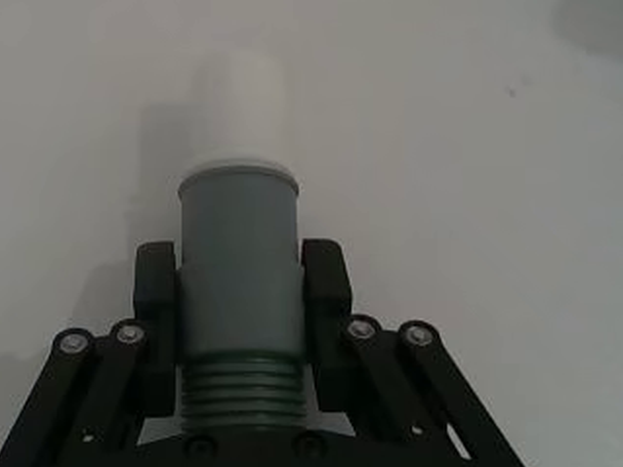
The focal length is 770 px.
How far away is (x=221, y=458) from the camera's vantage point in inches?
4.19

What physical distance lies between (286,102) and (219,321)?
5.1cm

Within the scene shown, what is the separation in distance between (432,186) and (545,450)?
0.193 feet

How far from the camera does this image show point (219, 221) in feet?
0.48

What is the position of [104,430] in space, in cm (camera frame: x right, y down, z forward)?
(-3.2, 3.1, 12.0)

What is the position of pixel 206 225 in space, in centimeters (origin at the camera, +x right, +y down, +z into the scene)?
(-2.1, -0.2, 14.8)

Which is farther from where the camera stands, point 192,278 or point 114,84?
point 114,84

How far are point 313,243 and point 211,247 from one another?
2.2 cm

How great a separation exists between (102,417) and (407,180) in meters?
0.09

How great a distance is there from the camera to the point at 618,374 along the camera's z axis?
0.17 metres

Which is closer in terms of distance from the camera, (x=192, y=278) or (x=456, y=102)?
(x=192, y=278)

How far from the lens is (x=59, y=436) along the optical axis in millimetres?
122

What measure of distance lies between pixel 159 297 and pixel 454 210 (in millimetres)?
71

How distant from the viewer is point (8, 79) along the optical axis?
0.608ft

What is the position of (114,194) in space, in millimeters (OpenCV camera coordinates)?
(-48, -9, 181)

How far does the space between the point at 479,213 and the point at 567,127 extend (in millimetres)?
35

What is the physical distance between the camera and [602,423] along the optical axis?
164mm

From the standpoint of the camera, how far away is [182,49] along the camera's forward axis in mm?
193

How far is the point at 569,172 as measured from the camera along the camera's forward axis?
0.19 m

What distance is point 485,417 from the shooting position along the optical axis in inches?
5.10
